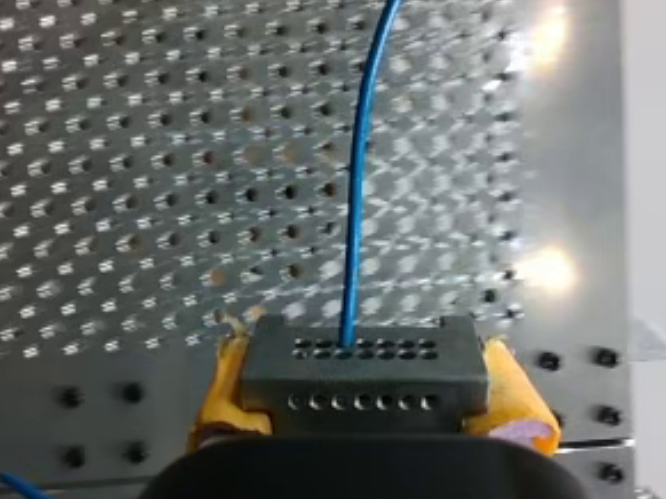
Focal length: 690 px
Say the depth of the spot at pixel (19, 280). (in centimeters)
Its depth is about 34.8 centimeters.

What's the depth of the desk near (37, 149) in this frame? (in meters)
I'd estimate 0.347 meters.

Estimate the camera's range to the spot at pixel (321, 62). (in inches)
Estimated at 13.7 inches.

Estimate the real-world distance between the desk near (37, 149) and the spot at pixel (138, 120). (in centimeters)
5.1 centimeters or so.

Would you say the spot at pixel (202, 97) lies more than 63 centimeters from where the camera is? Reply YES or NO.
NO.

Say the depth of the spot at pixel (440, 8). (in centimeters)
Approximately 34.6 centimeters.

